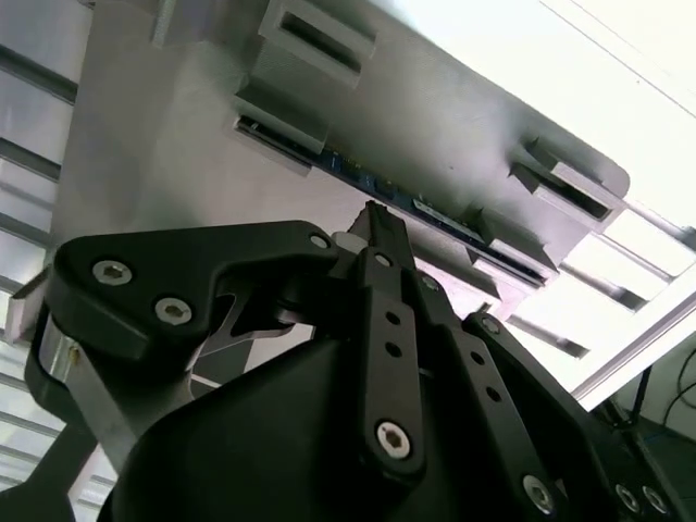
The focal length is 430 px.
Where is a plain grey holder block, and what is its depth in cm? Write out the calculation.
Position in the image: (257, 100)
Endpoints: (240, 92), (325, 137)
Apparent size = sqrt((325 - 240)**2 + (137 - 92)**2) = 96 px
True size ~ 3.3 cm
Depth = focal length * true size / apparent size = 430 * 3.3 / 96 = 14.8 cm
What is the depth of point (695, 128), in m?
0.171
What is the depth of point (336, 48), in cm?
14.8
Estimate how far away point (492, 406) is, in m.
0.082
